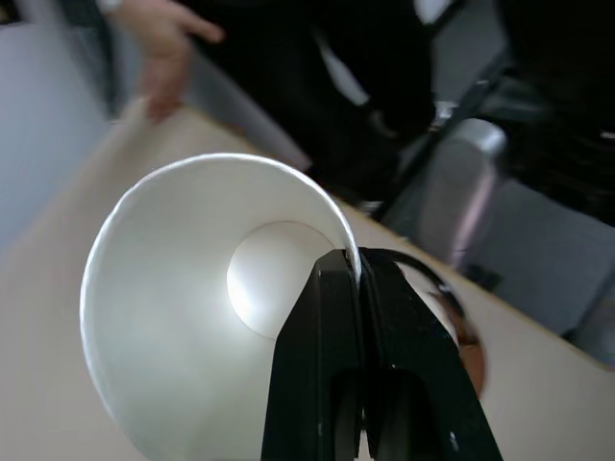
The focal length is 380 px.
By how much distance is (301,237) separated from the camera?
5.57 inches

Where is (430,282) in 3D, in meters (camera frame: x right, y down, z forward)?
(0.096, 0.040, 0.297)

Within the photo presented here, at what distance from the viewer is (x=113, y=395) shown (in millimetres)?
92

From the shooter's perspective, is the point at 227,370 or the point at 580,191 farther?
the point at 580,191

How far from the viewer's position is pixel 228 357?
0.135m

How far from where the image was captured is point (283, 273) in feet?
0.481

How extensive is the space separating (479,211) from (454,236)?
0.084m

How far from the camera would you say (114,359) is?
98mm

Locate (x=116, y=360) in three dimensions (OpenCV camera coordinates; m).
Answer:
(-0.050, 0.034, 0.099)

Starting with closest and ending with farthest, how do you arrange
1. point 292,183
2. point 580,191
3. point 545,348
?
point 292,183, point 545,348, point 580,191

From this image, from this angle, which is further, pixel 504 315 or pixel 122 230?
pixel 504 315

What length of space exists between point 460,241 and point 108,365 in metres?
0.577

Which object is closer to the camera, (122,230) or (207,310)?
(122,230)

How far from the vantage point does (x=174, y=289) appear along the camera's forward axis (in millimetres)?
129

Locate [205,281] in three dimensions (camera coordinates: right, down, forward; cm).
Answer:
(-3.8, 1.9, 14.2)

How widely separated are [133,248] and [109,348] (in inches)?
1.06

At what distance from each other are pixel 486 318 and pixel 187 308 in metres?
0.224

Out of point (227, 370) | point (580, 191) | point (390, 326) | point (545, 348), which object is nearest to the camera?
point (390, 326)

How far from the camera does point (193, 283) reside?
0.137 meters

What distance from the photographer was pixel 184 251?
0.422 feet

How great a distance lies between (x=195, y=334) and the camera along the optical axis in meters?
0.132

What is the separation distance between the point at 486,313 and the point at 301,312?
24.9cm

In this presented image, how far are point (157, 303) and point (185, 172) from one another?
0.052m
